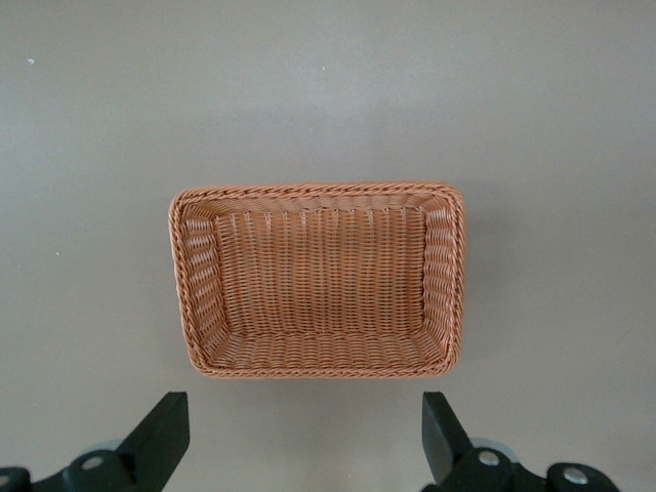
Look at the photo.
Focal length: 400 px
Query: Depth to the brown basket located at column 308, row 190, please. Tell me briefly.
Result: About 449 mm.
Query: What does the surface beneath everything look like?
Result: It is a plain, smooth grey surface with a few tiny specks.
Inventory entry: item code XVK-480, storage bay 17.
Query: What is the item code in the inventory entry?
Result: The item code is XVK-480.
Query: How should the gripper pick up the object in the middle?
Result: Grip the rim gently, without crushing it.
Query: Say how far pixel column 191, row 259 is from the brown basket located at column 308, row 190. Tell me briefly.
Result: Looks like 171 mm.
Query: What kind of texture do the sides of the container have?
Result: Woven
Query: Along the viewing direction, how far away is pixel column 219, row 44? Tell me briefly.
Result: Roughly 468 mm.
